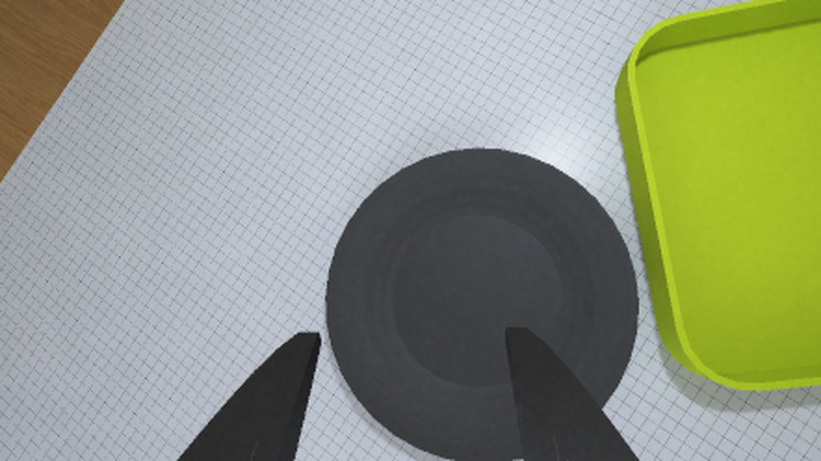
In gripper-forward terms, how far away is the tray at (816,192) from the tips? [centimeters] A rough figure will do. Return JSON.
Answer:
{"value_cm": 19}
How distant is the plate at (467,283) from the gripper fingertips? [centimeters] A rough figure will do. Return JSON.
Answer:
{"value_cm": 23}
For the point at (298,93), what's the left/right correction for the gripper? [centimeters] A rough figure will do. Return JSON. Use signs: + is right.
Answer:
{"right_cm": -12}
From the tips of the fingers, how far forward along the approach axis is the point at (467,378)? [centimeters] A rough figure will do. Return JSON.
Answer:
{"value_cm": 12}
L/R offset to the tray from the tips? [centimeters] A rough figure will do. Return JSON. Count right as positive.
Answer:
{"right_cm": 30}
